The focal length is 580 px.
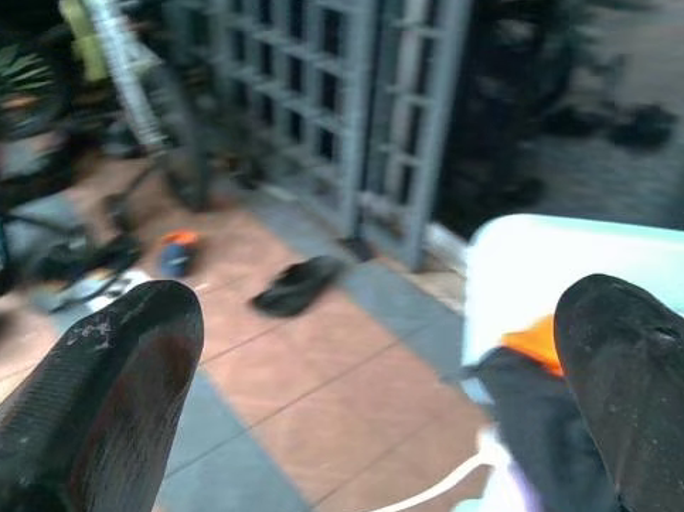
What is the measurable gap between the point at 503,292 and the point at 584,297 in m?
0.383

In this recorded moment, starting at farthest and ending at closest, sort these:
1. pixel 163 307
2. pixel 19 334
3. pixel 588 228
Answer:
pixel 19 334, pixel 588 228, pixel 163 307

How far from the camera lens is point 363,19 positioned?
45.03 inches

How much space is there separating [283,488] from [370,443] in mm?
170

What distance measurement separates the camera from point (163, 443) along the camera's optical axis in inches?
3.36

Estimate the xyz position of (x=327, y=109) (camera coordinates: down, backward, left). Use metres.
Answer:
(-0.342, -1.356, 0.034)

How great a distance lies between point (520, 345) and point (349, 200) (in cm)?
101.2

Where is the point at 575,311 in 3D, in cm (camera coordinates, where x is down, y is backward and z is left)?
(0.9, -9.5, -3.9)

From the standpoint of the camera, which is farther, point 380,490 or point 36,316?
point 36,316

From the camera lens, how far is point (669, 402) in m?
0.069

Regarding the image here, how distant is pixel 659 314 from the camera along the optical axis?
0.260 ft

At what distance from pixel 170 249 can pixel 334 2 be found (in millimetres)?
639

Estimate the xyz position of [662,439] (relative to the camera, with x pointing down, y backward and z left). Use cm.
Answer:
(2.3, -7.0, -4.0)

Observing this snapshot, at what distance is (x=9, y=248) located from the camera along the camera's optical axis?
1233 mm

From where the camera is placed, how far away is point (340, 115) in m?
1.331

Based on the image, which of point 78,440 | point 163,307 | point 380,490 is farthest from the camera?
point 380,490

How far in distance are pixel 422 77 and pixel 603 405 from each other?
3.754 ft

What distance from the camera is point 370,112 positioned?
1.254 meters

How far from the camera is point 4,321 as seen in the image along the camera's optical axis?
1.169 metres

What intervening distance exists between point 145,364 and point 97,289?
1.268 m

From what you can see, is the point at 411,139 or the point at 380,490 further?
the point at 411,139

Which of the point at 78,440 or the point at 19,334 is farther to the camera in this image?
the point at 19,334

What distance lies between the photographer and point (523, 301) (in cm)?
46.5
